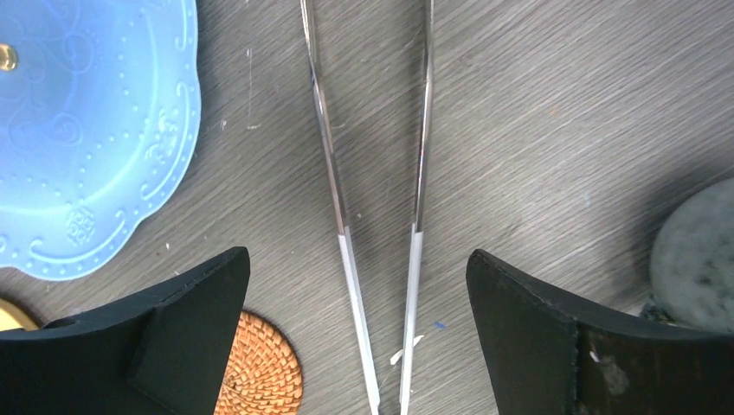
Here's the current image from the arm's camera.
1. does the gripper need to shift right to line up with the coaster at (263, 379)
(Y/N)
N
2. Depth to the coaster at (263, 379), please. [cm] No need to be exact.
25 centimeters
